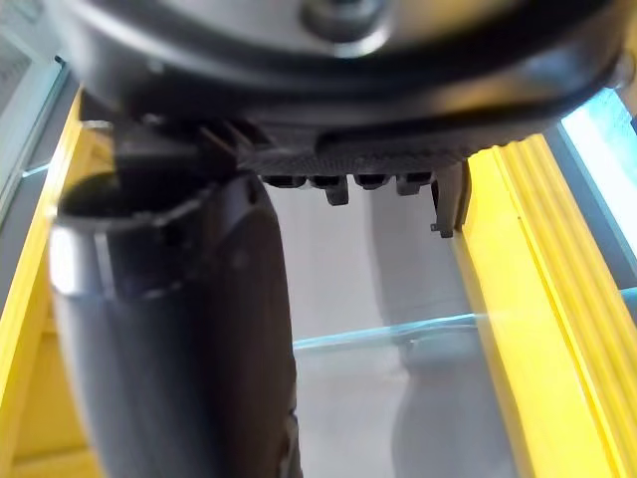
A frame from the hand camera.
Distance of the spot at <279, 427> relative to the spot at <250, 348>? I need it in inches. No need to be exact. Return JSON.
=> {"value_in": 1}
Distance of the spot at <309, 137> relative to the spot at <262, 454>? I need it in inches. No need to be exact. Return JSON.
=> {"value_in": 3}
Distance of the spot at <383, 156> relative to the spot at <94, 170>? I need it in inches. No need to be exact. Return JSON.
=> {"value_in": 12}
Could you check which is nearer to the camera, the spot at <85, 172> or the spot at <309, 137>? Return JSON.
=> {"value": "spot at <309, 137>"}
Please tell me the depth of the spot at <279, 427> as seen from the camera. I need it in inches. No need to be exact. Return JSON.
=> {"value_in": 3}
